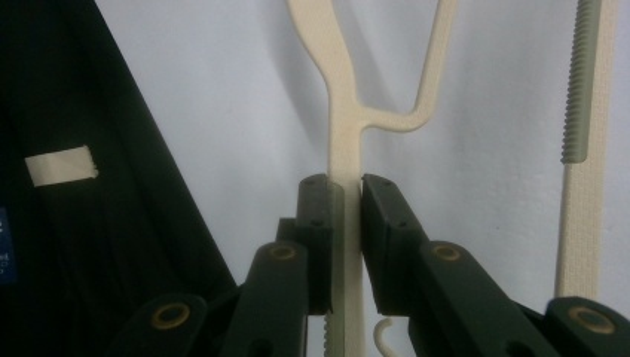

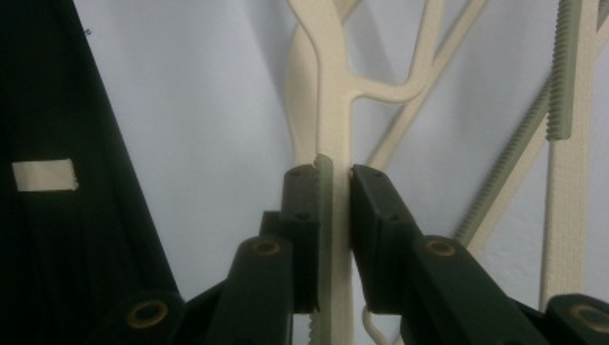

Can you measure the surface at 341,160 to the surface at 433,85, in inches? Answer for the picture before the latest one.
3
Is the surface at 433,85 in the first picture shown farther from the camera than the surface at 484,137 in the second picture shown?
no
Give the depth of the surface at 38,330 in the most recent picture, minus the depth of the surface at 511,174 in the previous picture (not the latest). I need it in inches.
4
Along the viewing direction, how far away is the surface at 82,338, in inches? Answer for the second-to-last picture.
9
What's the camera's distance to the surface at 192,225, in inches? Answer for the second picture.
7
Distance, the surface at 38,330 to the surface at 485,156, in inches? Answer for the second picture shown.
13
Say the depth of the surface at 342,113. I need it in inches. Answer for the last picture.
4
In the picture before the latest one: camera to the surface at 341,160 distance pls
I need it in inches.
4
